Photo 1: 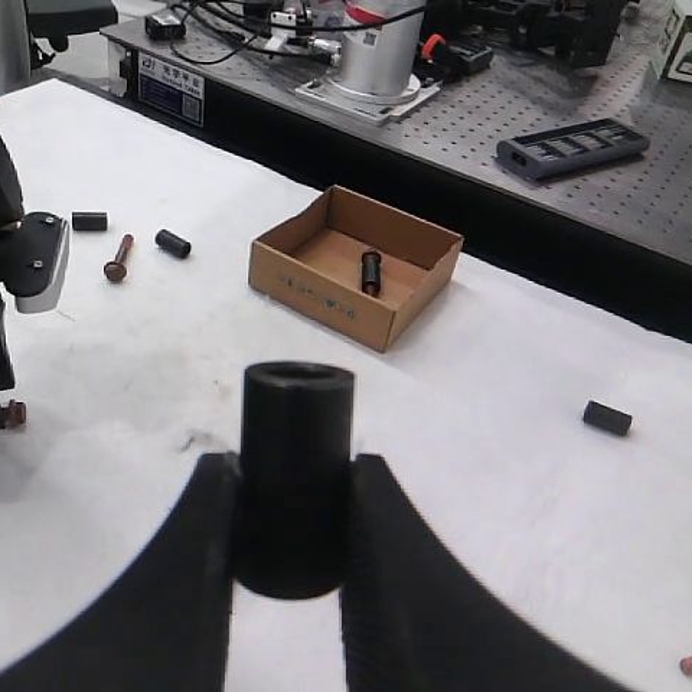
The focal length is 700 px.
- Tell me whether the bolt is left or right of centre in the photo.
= left
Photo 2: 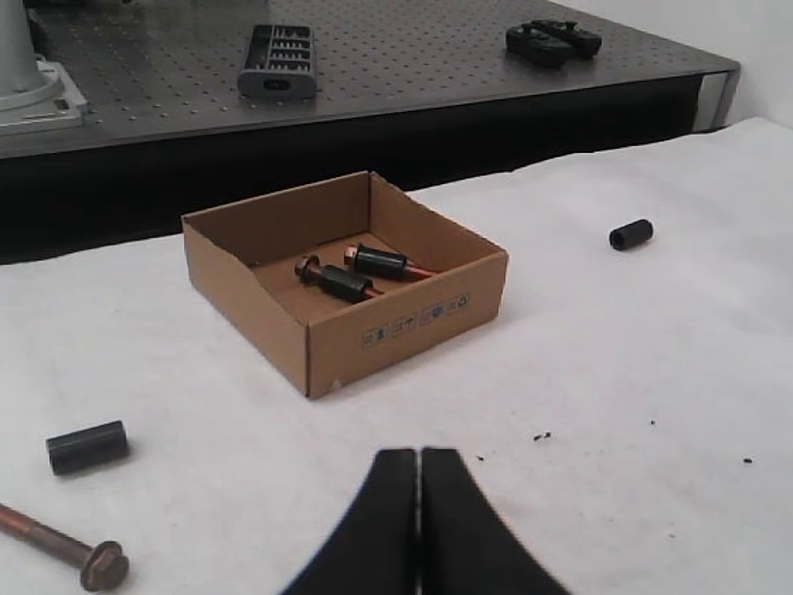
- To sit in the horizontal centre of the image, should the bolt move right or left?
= right
